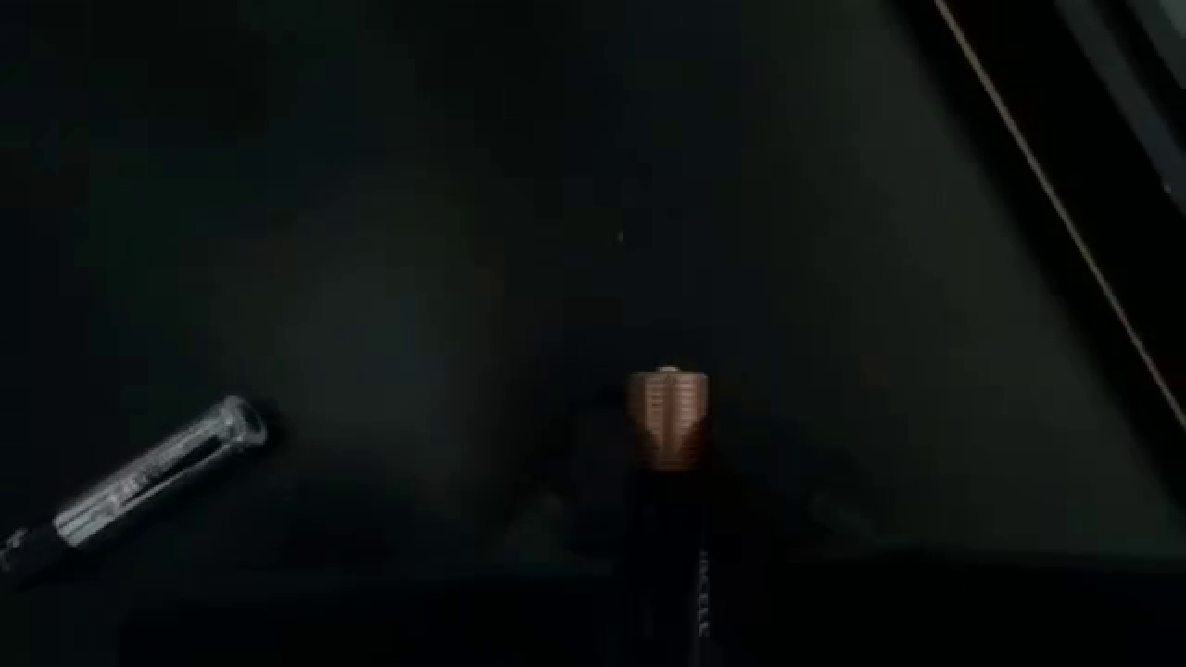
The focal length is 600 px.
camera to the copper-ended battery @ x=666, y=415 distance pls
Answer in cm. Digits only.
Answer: 9.9
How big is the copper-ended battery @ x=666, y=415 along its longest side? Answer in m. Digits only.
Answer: 0.018
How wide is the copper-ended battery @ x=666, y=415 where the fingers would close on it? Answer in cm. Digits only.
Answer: 1.2
